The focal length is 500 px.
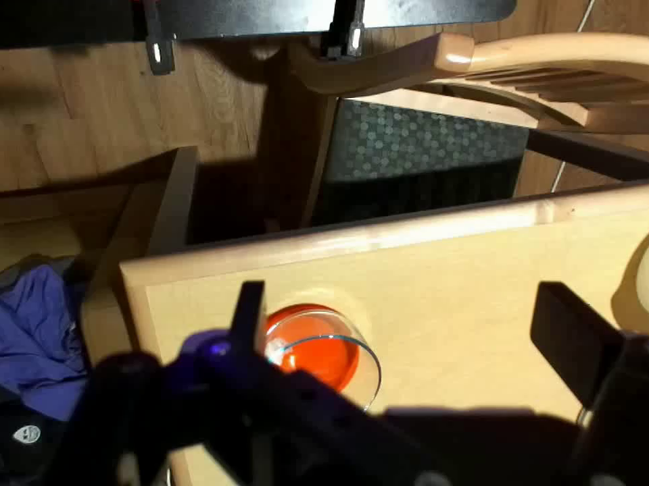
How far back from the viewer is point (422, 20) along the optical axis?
570mm

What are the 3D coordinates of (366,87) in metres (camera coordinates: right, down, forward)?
(0.054, -0.203, 0.650)

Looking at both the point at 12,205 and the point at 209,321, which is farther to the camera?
the point at 12,205

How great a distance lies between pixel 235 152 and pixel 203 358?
1.276 meters

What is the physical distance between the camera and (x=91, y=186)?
1.295 m

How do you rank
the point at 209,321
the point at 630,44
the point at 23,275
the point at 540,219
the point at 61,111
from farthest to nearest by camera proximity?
1. the point at 61,111
2. the point at 23,275
3. the point at 540,219
4. the point at 209,321
5. the point at 630,44

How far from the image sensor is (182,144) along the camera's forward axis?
1303 millimetres

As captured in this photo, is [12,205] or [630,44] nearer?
[630,44]

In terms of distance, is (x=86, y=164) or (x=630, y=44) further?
(x=86, y=164)

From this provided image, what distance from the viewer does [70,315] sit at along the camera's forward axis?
798mm

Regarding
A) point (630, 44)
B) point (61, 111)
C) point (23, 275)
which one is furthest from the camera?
point (61, 111)

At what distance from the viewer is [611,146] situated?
0.919m

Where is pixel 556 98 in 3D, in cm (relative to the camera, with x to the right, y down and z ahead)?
(36.9, -23.0, 80.7)

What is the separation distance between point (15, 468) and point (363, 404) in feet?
1.989

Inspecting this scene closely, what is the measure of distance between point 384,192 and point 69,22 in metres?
0.588

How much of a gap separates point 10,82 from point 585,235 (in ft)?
4.151

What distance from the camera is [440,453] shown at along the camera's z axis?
0.085m

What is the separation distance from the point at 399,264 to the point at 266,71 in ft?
2.729

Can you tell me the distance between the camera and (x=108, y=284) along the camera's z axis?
0.709 meters

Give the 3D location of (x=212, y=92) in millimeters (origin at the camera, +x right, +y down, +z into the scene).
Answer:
(-290, -389, 1271)

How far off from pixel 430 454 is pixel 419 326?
627 millimetres

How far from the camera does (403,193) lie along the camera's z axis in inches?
36.87

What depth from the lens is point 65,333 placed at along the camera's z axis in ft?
2.601
